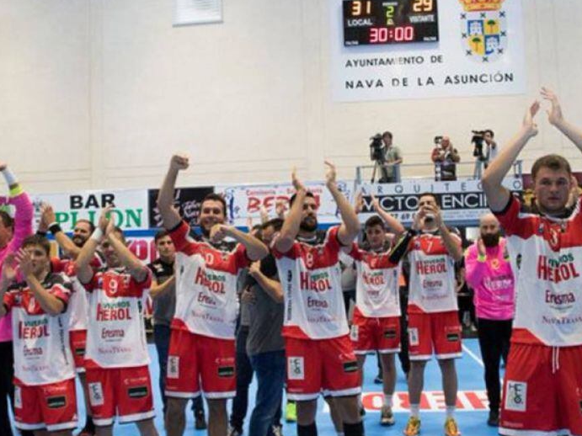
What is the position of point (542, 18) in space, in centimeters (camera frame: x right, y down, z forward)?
(635, -502, 1521)

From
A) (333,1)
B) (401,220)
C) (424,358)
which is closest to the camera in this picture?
(424,358)

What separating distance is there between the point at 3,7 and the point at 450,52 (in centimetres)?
1215

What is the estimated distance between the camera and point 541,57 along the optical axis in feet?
49.7

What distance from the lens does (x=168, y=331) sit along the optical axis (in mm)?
5938

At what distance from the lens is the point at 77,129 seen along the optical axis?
51.4 ft

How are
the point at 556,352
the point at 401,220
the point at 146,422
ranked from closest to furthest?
1. the point at 556,352
2. the point at 146,422
3. the point at 401,220

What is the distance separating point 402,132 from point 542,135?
11.2ft

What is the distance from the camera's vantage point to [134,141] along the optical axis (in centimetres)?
1551

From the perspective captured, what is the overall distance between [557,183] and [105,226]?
2.98 meters

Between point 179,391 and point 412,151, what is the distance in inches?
473

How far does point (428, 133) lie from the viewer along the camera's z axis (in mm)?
15178

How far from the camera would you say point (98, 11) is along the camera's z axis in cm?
1576

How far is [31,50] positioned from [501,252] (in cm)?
1436

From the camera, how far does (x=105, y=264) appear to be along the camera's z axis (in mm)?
5150

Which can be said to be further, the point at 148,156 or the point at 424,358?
the point at 148,156

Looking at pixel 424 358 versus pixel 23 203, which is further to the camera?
pixel 424 358

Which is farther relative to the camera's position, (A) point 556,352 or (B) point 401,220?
(B) point 401,220

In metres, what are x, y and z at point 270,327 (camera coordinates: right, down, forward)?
(-0.16, 0.88, 4.64)

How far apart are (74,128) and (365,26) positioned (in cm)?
820

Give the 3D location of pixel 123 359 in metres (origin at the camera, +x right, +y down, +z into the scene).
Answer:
(-1.24, 1.05, 4.22)

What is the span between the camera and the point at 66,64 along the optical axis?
51.7 ft

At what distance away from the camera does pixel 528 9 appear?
1523cm
